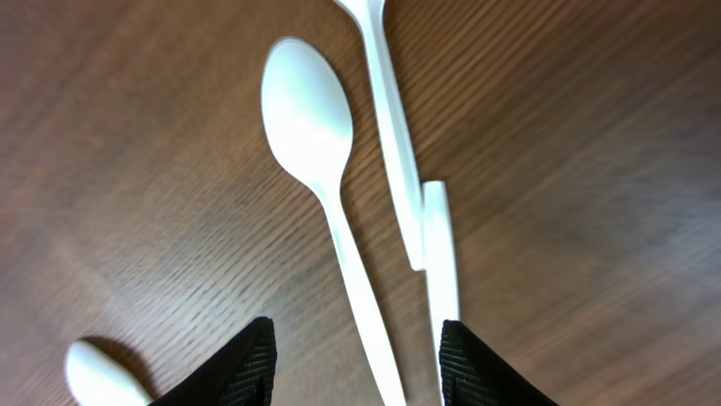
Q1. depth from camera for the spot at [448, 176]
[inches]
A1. Approximately 6 inches

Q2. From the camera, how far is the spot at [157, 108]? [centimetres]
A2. Approximately 17 centimetres

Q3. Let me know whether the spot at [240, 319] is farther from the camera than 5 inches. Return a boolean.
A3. True

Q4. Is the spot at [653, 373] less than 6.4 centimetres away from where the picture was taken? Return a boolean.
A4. False

